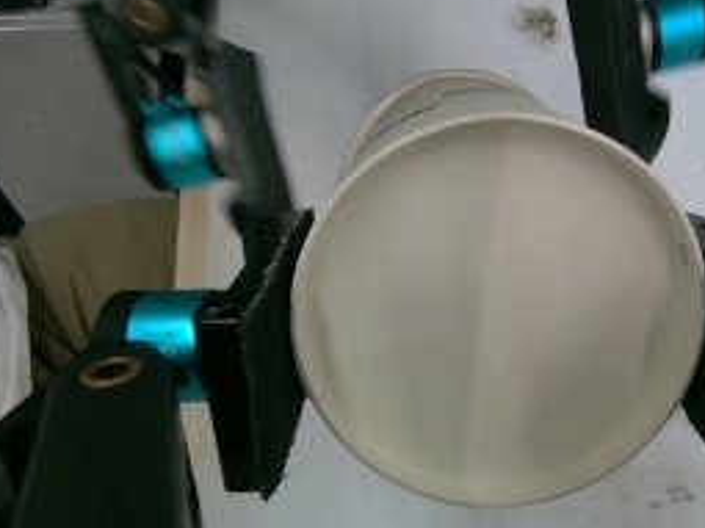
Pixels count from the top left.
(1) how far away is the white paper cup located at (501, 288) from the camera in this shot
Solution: Looks like 8.4 cm.
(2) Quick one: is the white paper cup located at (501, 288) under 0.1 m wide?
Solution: Yes.
